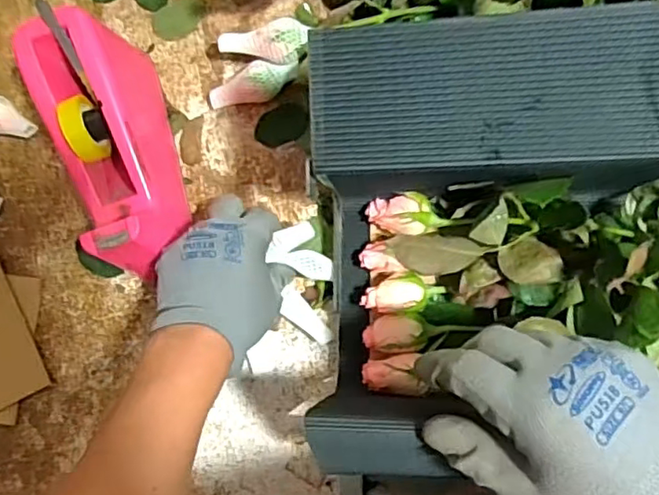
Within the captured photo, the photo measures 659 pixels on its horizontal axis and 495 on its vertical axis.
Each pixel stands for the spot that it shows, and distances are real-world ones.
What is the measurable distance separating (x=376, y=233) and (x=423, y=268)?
0.055 meters

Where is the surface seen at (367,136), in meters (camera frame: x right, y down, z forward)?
(0.020, -0.061, 0.351)

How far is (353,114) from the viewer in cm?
34.8

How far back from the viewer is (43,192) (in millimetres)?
557

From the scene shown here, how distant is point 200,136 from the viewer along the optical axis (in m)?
0.545

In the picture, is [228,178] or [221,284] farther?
[228,178]

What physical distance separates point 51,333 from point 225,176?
8.47 inches

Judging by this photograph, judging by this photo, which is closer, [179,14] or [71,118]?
[71,118]

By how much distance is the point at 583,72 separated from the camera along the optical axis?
0.331m

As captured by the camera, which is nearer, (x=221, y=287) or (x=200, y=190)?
(x=221, y=287)

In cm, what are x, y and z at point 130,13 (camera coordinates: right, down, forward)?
(-18.0, -20.9, 56.3)

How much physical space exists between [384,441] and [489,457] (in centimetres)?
9.5

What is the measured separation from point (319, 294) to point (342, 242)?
2.03 inches

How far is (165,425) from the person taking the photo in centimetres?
34.9

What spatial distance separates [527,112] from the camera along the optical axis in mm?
335

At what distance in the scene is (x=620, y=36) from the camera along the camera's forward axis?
1.063ft

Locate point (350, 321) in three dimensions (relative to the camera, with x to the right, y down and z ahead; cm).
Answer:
(1.6, 6.1, 49.3)

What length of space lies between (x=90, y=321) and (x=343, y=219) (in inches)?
9.78

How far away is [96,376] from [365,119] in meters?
0.350

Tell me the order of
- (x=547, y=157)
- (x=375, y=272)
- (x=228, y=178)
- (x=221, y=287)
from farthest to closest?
(x=228, y=178), (x=375, y=272), (x=221, y=287), (x=547, y=157)

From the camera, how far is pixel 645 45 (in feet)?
1.058

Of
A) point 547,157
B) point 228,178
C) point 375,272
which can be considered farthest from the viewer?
point 228,178

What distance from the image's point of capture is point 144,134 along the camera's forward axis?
495mm
